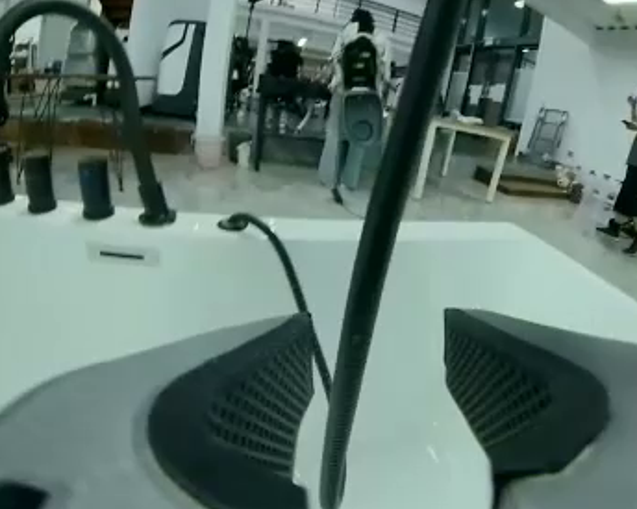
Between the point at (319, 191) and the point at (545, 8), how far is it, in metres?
about 3.92 metres
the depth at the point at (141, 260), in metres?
about 0.37 metres
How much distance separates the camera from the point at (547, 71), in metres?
about 3.28 metres
